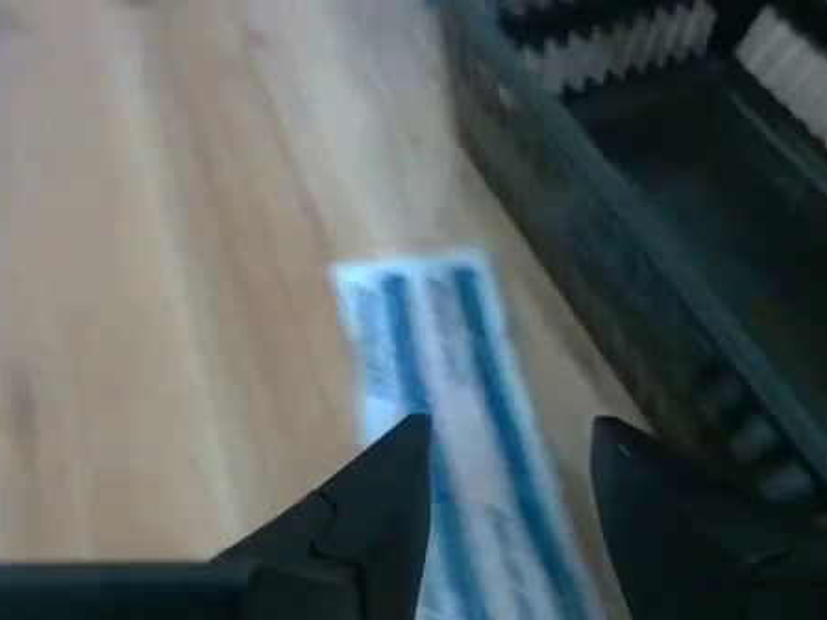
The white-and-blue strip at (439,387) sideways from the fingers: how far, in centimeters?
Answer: Left by 1.4 centimeters.
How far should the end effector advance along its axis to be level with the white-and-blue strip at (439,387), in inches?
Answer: 0.6 inches.
